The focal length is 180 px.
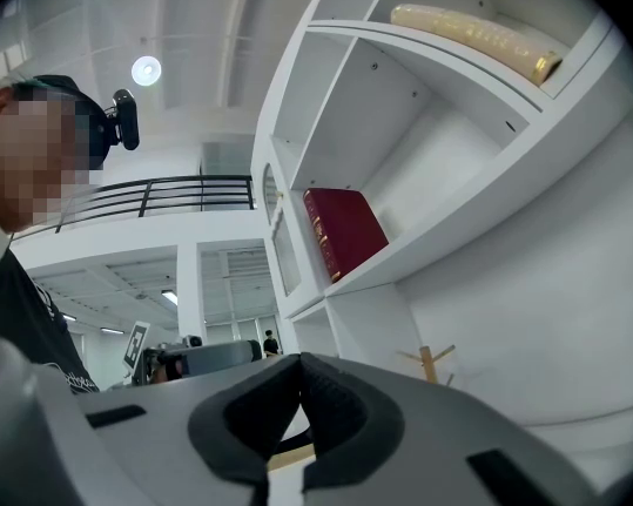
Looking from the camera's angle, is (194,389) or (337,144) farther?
(337,144)

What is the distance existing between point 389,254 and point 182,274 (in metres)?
1.88

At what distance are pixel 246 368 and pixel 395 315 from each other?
423 millimetres

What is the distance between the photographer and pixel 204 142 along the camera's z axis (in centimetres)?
276.5

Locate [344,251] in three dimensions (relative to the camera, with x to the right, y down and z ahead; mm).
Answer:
(55, -3, 346)

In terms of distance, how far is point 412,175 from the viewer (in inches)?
16.21

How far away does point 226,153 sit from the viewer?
307.6cm

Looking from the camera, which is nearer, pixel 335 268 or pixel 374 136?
pixel 335 268

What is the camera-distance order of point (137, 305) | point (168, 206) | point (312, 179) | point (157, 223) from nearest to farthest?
point (312, 179), point (157, 223), point (168, 206), point (137, 305)

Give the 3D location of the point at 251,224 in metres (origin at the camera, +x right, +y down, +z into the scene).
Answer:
(-0.759, -0.343, 2.013)

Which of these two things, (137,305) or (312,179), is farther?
(137,305)

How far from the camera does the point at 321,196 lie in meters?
0.40

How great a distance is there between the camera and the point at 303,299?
0.43 m

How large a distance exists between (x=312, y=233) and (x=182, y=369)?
377 mm

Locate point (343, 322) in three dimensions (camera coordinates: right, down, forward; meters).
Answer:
(0.058, 0.144, 0.354)

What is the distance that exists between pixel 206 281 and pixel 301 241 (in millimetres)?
2873

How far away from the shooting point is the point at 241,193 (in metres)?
2.40

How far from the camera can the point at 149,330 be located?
13.9 centimetres

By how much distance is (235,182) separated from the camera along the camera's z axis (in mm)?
2508

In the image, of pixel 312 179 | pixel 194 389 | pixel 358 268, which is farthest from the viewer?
pixel 312 179

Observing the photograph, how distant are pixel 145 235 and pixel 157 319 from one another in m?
3.13

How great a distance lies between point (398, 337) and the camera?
0.39 metres

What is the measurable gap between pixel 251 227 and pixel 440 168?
1.95 meters
